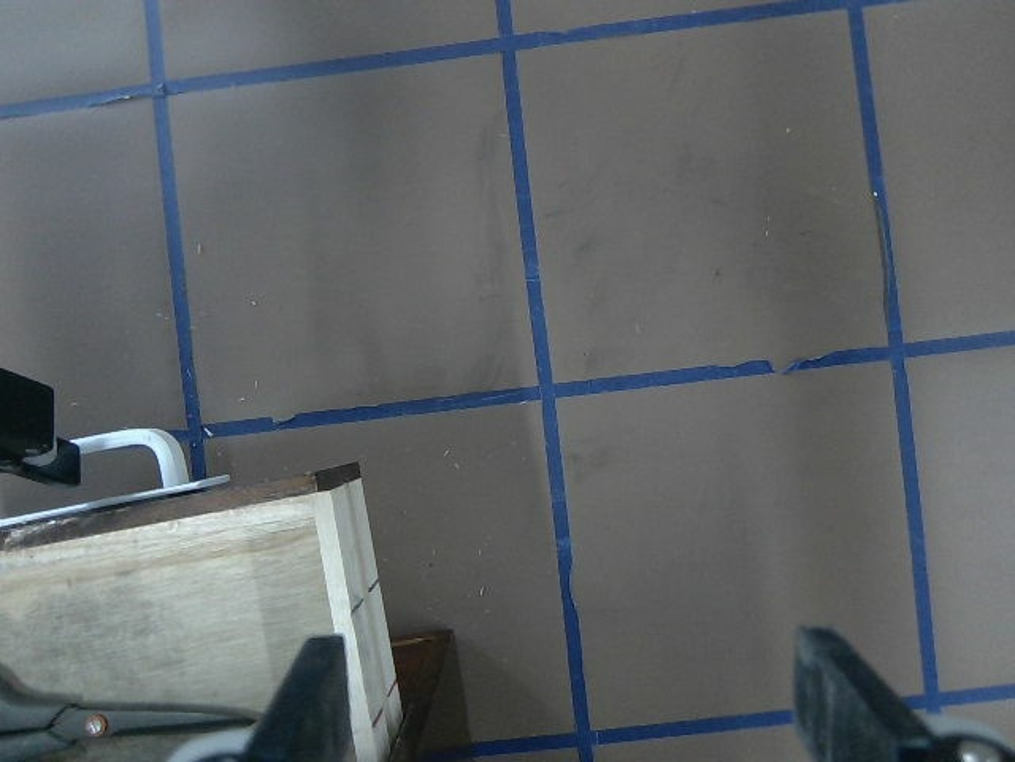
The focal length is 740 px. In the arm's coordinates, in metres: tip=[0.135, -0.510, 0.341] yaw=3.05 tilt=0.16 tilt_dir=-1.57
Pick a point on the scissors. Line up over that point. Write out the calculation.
Scissors: pixel (40, 726)
Going straight down, the gripper lands at: (542, 498)
Offset right in the image ≈ -0.260 m
Offset up in the image ≈ -0.100 m
Image right, in the arm's axes = (cos(yaw), sin(yaw)) = (cos(3.05), sin(3.05)) = (-0.996, 0.091)
Image up, in the arm's axes = (-sin(yaw), cos(yaw)) = (-0.091, -0.996)
Move = offset right · image right + offset up · image up = -0.260 · (-0.996, 0.091) + (-0.100) · (-0.091, -0.996) = (0.268, 0.076) m
Target = tip + move = (0.135, -0.510) + (0.268, 0.076) = (0.403, -0.434) m
Length of the move = √(0.268² + 0.076²) = 0.279 m
Already lined up (within 0.02 m)? 0.279 ≥ 0.02, so no
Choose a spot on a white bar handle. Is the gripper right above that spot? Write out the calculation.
White bar handle: pixel (167, 451)
Going straight down, the gripper lands at: (542, 498)
Offset right in the image ≈ -0.226 m
Offset up in the image ≈ 0.037 m
Image right, in the arm's axes = (cos(yaw), sin(yaw)) = (cos(3.05), sin(3.05)) = (-0.996, 0.091)
Image up, in the arm's axes = (-sin(yaw), cos(yaw)) = (-0.091, -0.996)
Move = offset right · image right + offset up · image up = -0.226 · (-0.996, 0.091) + 0.037 · (-0.091, -0.996) = (0.222, -0.057) m
Target = tip + move = (0.135, -0.510) + (0.222, -0.057) = (0.357, -0.567) m
Length of the move = √(0.222² + (-0.057)²) = 0.229 m
Lined up (within 0.02 m)? 0.229 ≥ 0.02, so no
